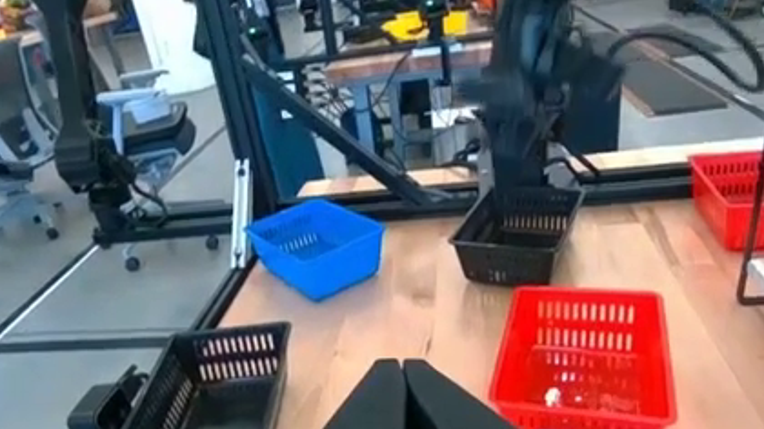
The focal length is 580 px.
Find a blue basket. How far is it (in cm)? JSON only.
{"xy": [306, 228], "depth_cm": 72.9}
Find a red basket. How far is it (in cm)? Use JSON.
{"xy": [581, 382], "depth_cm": 45.6}
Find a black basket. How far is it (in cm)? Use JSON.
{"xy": [217, 366], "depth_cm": 52.4}
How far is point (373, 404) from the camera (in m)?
0.081
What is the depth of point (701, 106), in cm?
317.0
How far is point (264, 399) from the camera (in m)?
0.500
